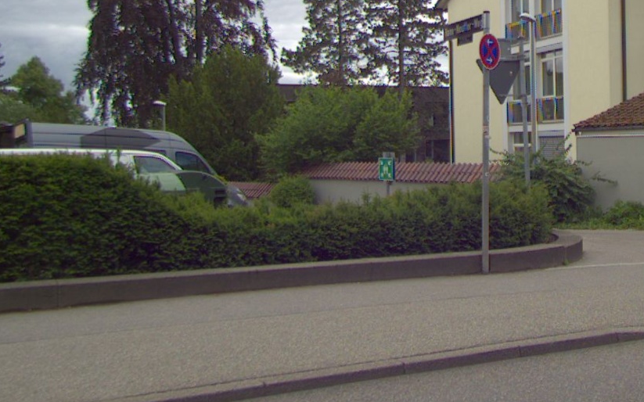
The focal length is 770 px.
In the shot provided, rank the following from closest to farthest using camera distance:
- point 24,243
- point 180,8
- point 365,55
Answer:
1. point 24,243
2. point 180,8
3. point 365,55

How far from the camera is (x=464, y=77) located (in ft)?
109

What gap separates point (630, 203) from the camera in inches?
683

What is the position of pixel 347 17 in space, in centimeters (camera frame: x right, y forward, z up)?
(193, 5733, 1318)

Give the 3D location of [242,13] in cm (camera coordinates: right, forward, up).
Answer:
(-548, 5575, 1286)

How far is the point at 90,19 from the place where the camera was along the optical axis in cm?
5134

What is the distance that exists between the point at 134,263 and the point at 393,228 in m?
2.90

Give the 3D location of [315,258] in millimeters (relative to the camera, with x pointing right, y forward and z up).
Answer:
(-37, 8533, -588)

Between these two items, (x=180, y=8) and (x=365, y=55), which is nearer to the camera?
(x=180, y=8)

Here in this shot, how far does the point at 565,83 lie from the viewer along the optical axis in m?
25.6

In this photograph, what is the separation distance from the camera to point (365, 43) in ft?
192

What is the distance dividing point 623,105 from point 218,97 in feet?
82.1

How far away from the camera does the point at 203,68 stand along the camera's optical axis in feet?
131

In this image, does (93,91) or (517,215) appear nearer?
(517,215)

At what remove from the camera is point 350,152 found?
28132mm

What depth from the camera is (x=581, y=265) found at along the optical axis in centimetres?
942

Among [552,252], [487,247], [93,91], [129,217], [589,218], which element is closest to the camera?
[129,217]

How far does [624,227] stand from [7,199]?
1204cm

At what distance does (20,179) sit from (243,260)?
2287mm

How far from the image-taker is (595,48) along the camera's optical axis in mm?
23751

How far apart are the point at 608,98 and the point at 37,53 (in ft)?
214

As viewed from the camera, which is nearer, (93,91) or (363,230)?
(363,230)

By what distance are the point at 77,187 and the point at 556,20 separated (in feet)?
70.4
